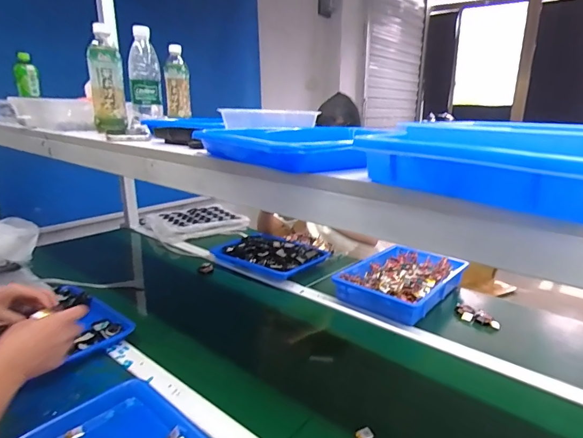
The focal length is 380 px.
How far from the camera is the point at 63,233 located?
1730mm

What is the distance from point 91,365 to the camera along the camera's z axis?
0.753 metres

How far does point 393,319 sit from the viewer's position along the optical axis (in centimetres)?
88.2

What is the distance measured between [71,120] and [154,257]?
0.656 meters

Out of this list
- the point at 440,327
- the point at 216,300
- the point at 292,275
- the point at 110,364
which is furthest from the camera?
the point at 216,300

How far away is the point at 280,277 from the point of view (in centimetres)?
107.6

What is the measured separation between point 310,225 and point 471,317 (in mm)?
648

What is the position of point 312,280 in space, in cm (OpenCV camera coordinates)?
(6.3, 18.0, 112.4)

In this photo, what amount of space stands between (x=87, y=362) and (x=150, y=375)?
0.419ft

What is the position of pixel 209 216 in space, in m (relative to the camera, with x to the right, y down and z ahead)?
(-0.321, -0.011, 1.561)

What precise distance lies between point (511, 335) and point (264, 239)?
128.0cm

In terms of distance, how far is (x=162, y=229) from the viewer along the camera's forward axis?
1.413m

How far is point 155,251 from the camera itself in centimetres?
144.0

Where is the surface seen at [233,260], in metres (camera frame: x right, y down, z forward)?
(-0.166, 0.124, 1.154)

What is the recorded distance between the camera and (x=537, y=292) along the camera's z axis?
7.357ft

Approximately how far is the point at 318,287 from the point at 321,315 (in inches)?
6.89

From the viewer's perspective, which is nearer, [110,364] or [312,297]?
[110,364]

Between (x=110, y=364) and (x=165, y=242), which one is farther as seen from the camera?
(x=165, y=242)

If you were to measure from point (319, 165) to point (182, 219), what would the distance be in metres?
1.169

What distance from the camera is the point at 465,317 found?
0.873 metres

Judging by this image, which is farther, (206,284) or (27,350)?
(206,284)

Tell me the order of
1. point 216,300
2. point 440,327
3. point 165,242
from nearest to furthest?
1. point 440,327
2. point 216,300
3. point 165,242

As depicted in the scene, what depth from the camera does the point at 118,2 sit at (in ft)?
4.378
